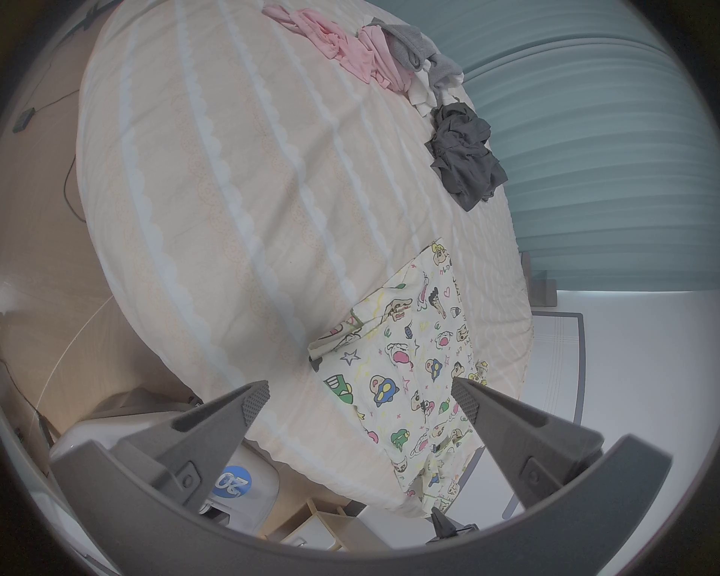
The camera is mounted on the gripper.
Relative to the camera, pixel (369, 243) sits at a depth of 24.7 cm.
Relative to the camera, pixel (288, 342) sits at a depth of 17.9 cm.
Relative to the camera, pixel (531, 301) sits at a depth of 120.3 cm.
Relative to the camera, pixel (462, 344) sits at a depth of 41.2 cm.
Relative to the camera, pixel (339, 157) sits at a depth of 21.9 cm.
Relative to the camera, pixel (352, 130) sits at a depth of 23.0 cm.
